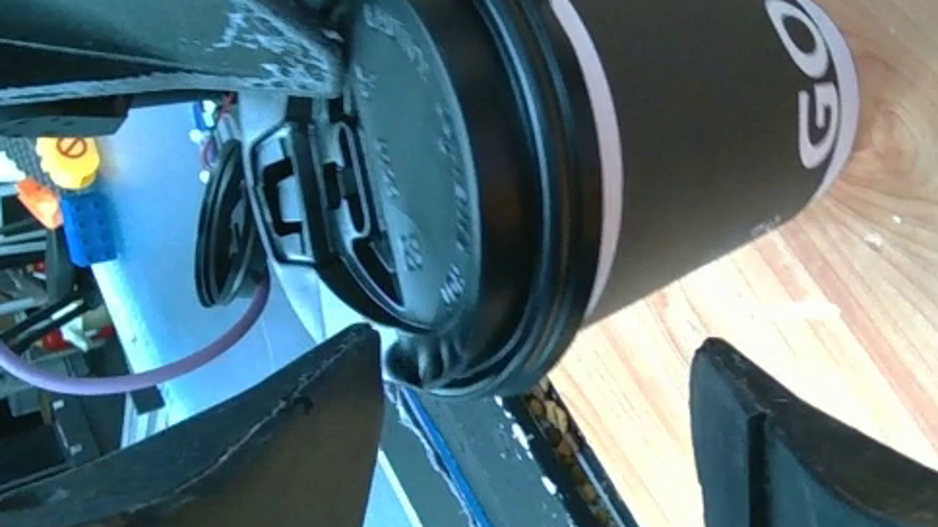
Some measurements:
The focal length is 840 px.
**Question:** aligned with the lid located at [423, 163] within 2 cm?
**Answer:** No.

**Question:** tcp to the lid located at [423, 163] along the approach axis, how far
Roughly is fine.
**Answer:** 1 cm.

